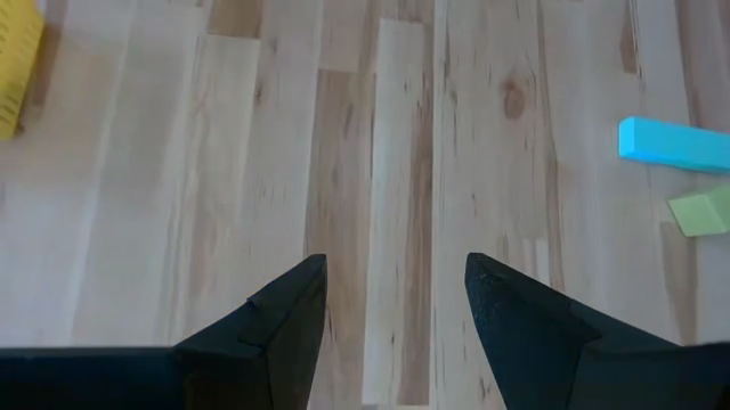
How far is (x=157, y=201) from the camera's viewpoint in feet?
0.802

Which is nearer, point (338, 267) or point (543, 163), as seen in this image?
point (338, 267)

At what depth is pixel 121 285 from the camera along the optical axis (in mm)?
232

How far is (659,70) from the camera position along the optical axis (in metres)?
0.317

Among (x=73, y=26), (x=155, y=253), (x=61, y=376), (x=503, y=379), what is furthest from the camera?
(x=73, y=26)

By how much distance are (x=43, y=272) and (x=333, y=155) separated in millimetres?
197

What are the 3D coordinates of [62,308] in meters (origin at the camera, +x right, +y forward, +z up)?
(-0.188, 0.225, -0.062)

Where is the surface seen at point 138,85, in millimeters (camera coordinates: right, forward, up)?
(-161, 258, 86)

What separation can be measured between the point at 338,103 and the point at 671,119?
0.920 feet

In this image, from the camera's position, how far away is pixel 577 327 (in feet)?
0.209

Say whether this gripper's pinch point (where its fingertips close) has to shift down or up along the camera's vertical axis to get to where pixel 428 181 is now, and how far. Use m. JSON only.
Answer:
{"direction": "up", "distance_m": 0.039}

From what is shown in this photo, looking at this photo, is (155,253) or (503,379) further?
(155,253)

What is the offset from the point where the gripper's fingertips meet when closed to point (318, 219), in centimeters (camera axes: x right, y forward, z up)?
(-4.4, 14.6, 1.2)

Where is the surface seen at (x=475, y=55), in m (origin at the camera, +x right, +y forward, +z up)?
(0.087, 0.297, 0.124)

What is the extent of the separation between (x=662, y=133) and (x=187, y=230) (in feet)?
1.179

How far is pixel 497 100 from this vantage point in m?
0.291

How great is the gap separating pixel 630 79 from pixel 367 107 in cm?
22.9

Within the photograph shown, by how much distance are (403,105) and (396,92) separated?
1.1 centimetres

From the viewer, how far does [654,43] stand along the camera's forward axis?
0.321 m

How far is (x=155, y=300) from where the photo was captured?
233mm

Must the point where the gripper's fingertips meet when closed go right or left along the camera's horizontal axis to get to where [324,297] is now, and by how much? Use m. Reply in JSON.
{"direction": "left", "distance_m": 0.021}

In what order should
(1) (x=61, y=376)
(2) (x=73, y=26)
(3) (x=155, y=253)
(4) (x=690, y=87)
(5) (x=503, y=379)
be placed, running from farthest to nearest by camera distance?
(4) (x=690, y=87) > (2) (x=73, y=26) > (3) (x=155, y=253) > (5) (x=503, y=379) > (1) (x=61, y=376)

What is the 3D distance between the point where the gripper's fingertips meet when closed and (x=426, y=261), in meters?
0.154

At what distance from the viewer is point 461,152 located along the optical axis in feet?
0.914

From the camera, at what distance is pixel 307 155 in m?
0.263

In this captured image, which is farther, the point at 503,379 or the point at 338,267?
the point at 338,267

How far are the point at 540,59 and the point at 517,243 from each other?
0.156 m
